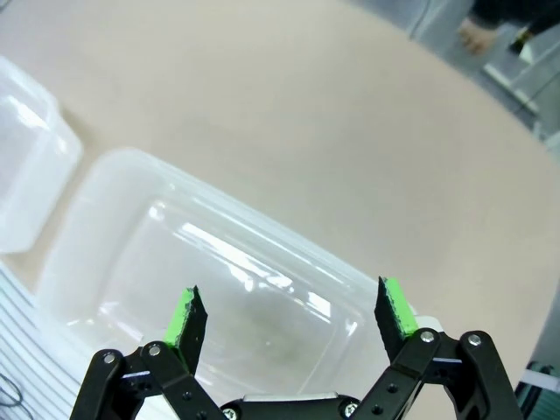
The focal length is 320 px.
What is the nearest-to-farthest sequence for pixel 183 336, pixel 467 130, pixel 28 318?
pixel 183 336
pixel 28 318
pixel 467 130

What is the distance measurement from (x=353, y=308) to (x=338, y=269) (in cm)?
4.7

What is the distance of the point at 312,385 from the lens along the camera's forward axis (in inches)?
12.68

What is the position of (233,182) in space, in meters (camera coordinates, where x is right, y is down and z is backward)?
(-0.053, -0.038, -0.352)

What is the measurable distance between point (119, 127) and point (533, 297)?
618 millimetres

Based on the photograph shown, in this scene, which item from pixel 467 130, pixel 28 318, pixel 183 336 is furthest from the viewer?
pixel 467 130

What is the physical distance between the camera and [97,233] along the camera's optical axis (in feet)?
1.093

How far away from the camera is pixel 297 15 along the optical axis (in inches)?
15.48

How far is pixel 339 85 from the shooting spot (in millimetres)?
378

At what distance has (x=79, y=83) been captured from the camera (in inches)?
14.17

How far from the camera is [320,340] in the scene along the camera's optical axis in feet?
1.087

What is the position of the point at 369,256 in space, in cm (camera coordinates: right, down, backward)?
(10.1, 4.6, -34.9)

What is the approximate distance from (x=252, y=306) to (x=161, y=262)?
0.367ft

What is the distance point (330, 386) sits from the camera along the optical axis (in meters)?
0.323

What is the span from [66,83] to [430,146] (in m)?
0.516

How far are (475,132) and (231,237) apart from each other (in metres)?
0.364

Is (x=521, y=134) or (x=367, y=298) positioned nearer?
(x=367, y=298)

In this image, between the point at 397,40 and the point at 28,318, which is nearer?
the point at 28,318

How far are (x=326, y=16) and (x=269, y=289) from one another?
38.3 centimetres

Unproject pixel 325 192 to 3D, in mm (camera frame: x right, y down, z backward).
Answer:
(50, -26, -356)

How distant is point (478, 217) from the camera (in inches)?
14.35

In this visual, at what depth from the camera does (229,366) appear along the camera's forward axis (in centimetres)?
32.1

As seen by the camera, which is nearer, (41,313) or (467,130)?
(41,313)
